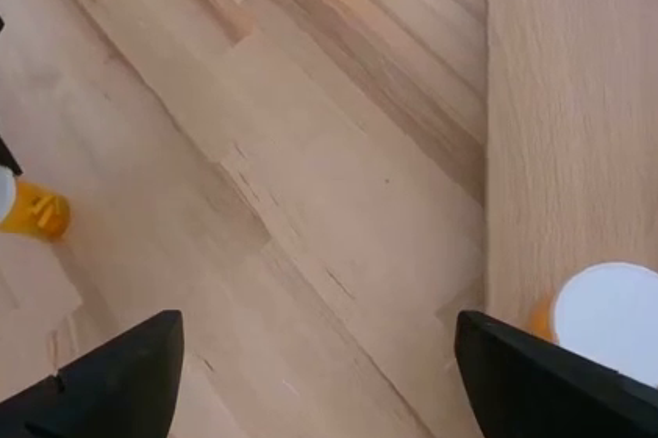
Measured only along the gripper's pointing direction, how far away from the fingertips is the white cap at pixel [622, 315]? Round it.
0.06 m
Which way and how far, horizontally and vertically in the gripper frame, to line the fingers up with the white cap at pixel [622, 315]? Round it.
0.11 m right, 0.03 m down
